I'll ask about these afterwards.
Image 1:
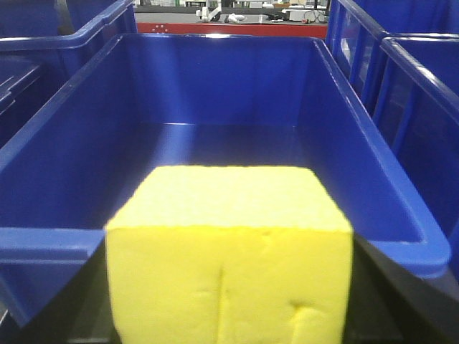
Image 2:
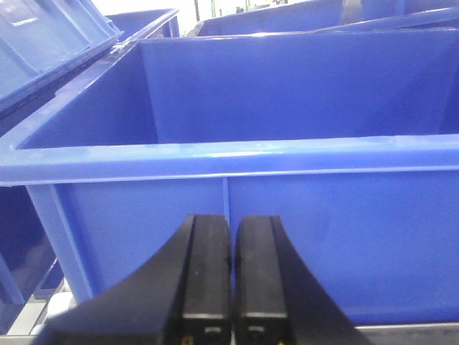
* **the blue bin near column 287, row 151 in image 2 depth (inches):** 7.5
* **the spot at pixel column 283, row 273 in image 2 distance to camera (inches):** 3.6
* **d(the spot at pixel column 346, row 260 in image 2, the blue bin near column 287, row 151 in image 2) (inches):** 4.3
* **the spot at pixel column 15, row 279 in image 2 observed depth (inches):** 12.1
